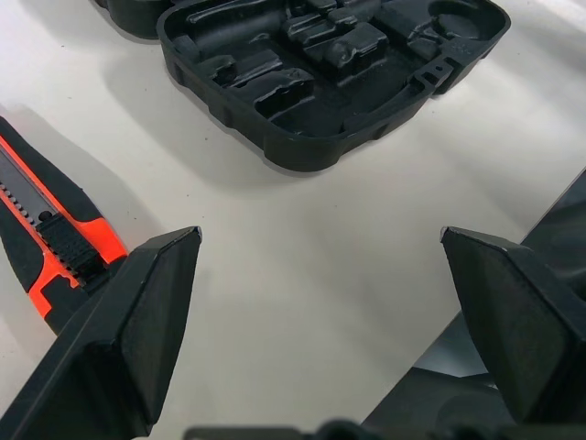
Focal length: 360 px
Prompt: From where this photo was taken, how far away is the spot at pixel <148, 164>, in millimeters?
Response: 178 millimeters

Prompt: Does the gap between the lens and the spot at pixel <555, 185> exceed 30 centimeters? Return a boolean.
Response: false

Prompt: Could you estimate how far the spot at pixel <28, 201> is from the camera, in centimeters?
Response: 14.2 centimeters

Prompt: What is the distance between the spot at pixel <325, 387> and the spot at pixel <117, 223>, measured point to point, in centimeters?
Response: 11.1 centimeters

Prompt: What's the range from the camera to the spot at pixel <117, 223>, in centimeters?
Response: 15.8 centimeters

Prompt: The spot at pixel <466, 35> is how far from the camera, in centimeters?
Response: 25.4 centimeters

